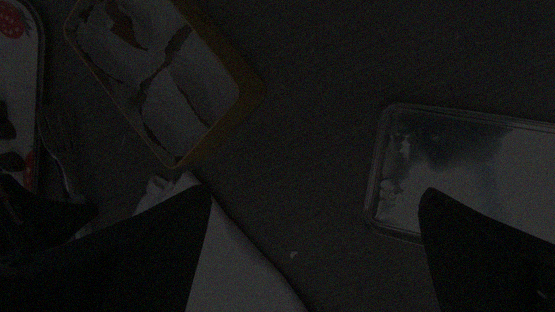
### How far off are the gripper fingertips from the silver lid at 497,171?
The fingertips are 218 millimeters from the silver lid at 497,171.

